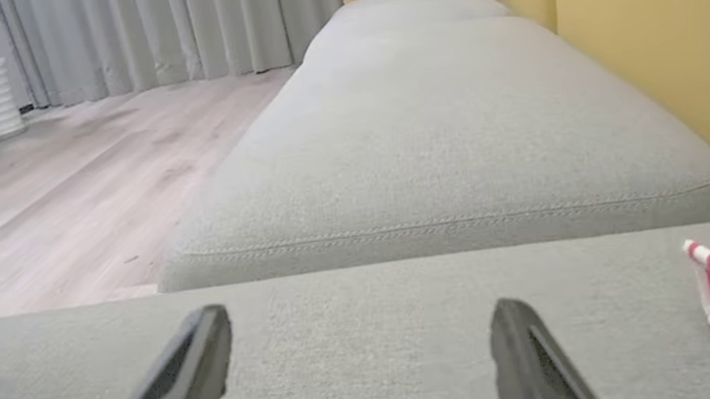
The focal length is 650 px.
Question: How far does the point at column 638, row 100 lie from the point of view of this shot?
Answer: 29.0 inches

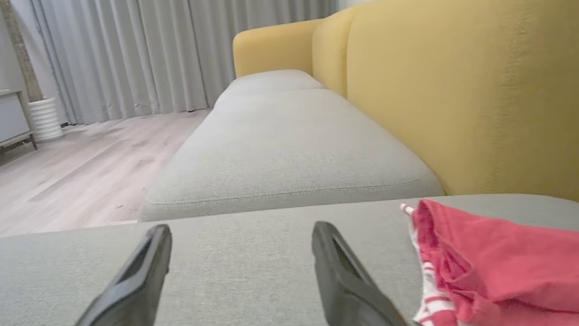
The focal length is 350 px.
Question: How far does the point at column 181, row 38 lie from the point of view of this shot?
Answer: 135.7 inches

